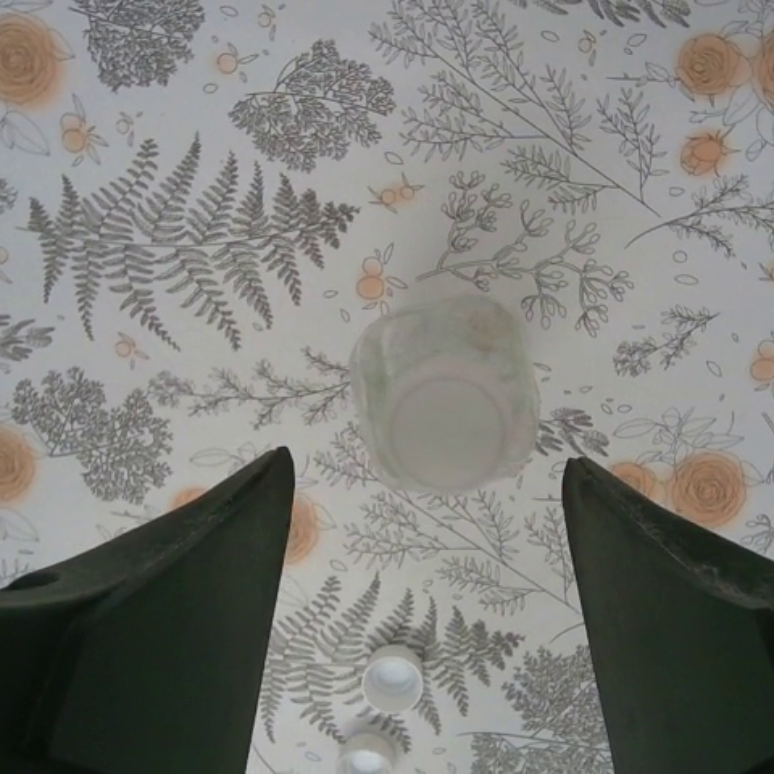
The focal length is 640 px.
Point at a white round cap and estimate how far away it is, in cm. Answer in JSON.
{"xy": [394, 684], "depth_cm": 32.6}
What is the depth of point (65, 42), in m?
0.291
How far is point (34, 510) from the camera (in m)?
0.321
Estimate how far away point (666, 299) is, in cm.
30.3
